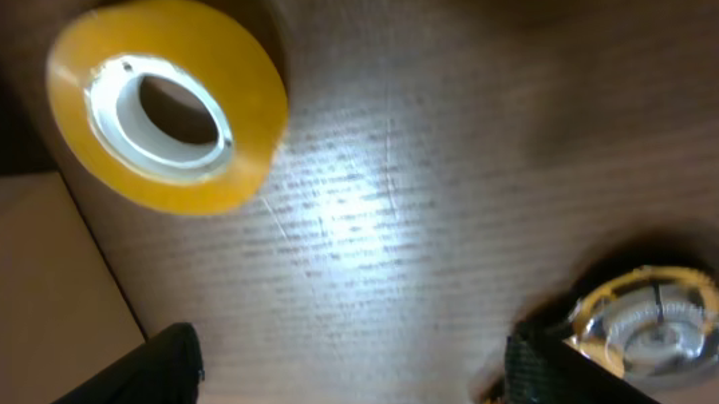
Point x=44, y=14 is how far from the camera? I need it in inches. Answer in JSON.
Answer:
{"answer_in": 4.4}
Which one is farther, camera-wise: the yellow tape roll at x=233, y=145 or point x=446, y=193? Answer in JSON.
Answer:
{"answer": "point x=446, y=193"}
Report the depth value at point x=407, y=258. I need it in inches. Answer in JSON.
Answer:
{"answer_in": 5.6}
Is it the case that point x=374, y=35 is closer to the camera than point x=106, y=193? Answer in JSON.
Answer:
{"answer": true}
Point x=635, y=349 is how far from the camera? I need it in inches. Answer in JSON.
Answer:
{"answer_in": 5.4}
